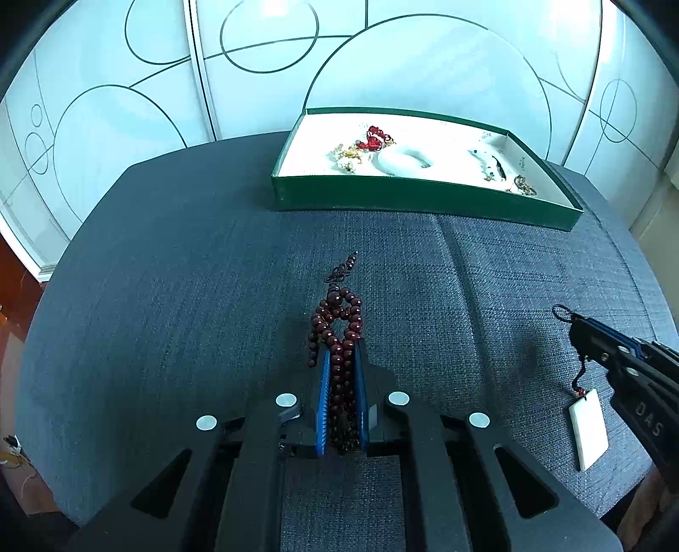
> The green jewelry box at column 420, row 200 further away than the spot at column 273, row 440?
yes
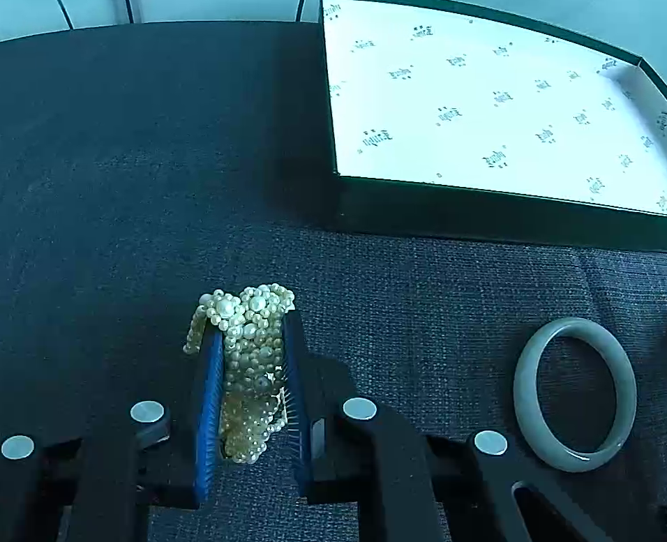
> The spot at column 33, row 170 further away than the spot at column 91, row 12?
no
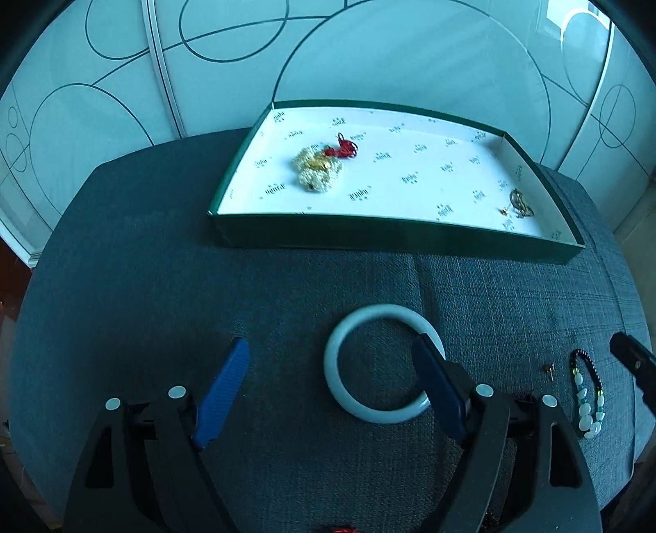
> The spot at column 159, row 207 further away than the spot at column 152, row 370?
yes
